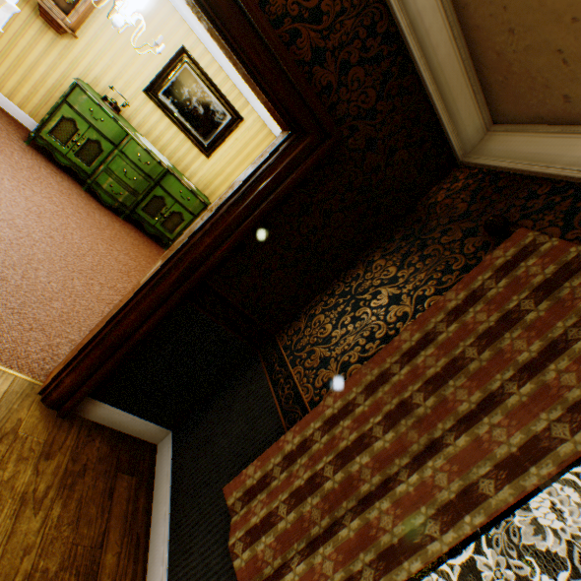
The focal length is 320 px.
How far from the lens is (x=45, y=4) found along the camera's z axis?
4444mm

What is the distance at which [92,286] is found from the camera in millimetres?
3341

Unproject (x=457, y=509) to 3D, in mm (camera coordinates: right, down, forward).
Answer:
(509, 669, 936)

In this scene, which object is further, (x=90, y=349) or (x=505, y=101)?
(x=90, y=349)

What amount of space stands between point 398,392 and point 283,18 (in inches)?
70.2

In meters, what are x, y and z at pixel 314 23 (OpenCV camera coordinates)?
(0.12, -1.29, 1.55)

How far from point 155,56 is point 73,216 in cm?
310

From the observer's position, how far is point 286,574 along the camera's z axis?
1.14 metres

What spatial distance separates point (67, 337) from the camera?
257 cm

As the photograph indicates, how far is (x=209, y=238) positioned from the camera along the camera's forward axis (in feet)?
6.01

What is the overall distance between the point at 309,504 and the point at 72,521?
133cm

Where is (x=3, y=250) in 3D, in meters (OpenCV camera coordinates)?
(-2.46, -0.34, 2.74)

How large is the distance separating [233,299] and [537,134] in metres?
1.94

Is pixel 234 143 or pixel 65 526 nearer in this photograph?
pixel 65 526

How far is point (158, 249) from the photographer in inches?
223

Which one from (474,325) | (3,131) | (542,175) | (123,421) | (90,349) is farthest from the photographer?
(3,131)

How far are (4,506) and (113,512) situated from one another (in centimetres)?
55

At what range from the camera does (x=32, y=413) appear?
1.91 metres

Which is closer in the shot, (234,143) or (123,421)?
(123,421)

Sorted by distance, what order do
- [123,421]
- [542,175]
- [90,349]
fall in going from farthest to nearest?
1. [123,421]
2. [90,349]
3. [542,175]

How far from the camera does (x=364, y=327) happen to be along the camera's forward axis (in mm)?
1786

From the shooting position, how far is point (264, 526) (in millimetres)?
1325

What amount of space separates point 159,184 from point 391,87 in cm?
458
